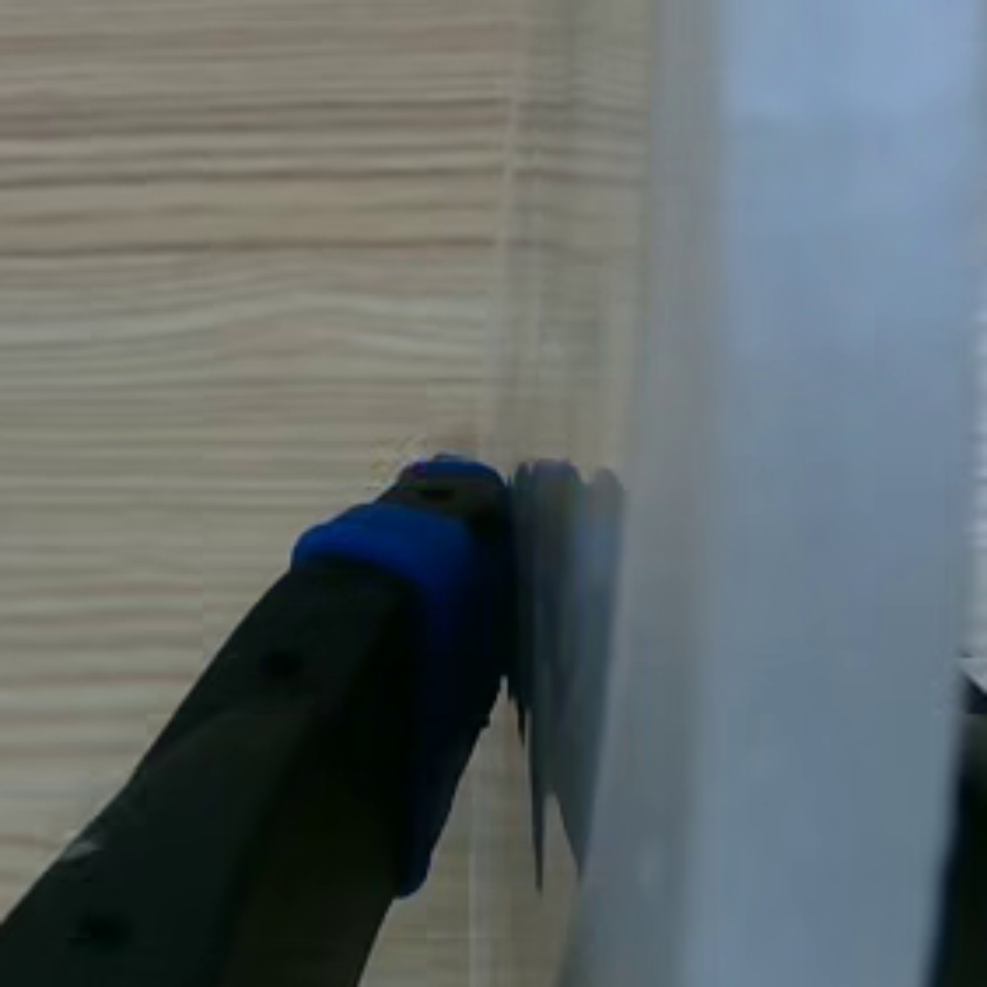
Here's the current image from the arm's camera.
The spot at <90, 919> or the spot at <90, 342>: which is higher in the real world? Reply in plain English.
The one that's higher is the spot at <90, 919>.

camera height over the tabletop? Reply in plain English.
The camera is 0.184 m above the tabletop.

